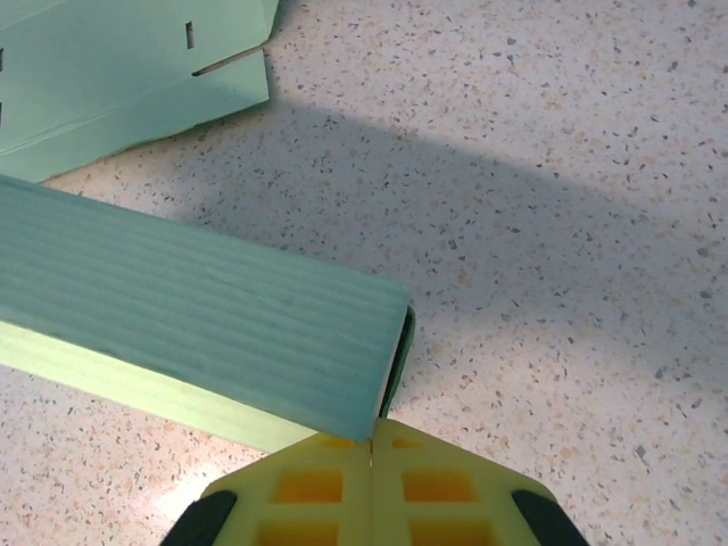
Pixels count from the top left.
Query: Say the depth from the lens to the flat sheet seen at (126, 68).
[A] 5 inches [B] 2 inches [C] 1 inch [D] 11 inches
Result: D
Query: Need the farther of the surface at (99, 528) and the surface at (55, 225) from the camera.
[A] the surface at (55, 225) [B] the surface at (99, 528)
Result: B
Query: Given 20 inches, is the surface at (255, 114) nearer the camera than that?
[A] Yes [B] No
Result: A
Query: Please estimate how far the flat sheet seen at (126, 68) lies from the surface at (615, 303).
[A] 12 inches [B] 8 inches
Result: A
